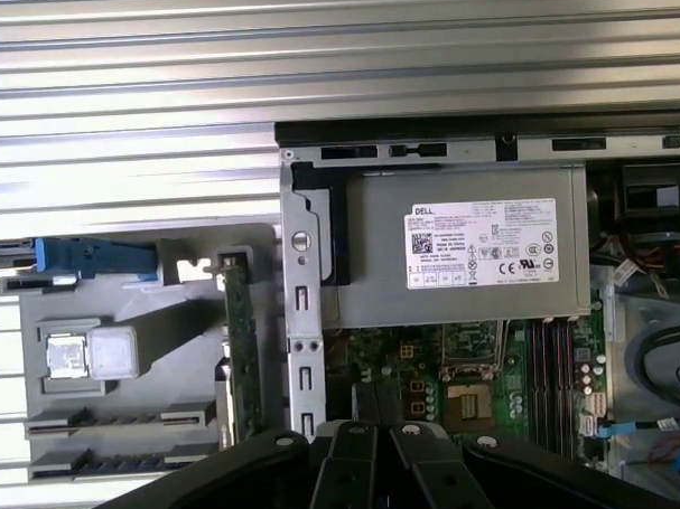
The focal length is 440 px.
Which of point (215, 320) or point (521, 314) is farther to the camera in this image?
point (215, 320)

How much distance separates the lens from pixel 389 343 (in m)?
0.362

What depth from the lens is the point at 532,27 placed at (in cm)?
37.3

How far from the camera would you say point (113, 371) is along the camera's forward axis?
235 millimetres

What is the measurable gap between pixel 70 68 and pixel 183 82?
0.098 metres

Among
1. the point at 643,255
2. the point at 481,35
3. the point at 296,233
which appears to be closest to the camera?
the point at 296,233

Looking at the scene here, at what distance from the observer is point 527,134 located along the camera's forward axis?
212 mm

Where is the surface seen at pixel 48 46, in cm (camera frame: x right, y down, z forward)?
(-24.9, -17.8, 37.9)

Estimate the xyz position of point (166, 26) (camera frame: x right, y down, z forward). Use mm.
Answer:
(-148, -195, 378)

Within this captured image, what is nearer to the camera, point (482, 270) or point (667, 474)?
point (482, 270)

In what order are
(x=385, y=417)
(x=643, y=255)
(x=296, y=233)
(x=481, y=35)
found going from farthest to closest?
(x=481, y=35), (x=643, y=255), (x=296, y=233), (x=385, y=417)

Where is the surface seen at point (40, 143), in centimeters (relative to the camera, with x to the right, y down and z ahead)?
(-25.7, -9.5, 38.0)

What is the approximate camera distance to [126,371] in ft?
0.770

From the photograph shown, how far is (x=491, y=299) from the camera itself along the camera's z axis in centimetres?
22.3

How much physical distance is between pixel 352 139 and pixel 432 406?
24.2 centimetres

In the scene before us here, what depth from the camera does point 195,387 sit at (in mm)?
371

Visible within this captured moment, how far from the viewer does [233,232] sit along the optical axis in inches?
14.72

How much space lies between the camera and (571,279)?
223 millimetres

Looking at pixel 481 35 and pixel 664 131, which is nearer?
pixel 664 131

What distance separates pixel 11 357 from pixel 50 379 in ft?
0.156

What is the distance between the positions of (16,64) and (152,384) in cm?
29.8

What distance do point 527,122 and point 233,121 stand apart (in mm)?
250
